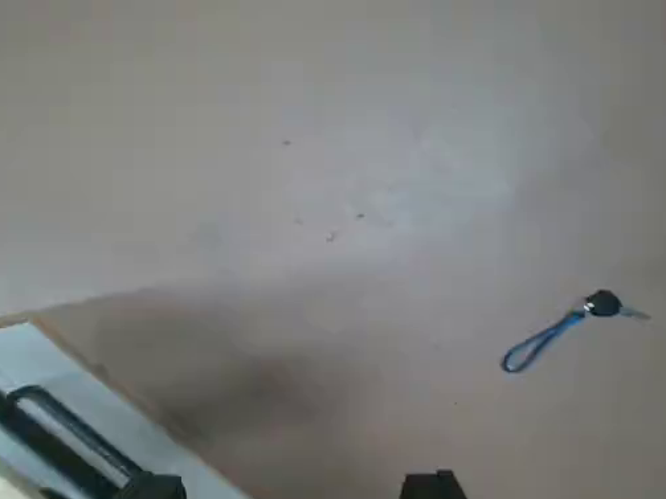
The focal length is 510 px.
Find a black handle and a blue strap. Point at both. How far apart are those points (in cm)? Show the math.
Black handle: at (35, 393), depth ≈ 38.7 cm
Blue strap: at (526, 351), depth ≈ 53.7 cm
Gap in the image plane ≈ 43.2 cm
Depth gap = 53.7 - 38.7 = 15.0 cm
Distance = √(gap in the image plane² + depth gap²) = √(43.2² + 15.0²) = 45.7 cm
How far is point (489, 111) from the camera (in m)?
0.500
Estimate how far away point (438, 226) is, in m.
0.518
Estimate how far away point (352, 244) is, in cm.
52.2
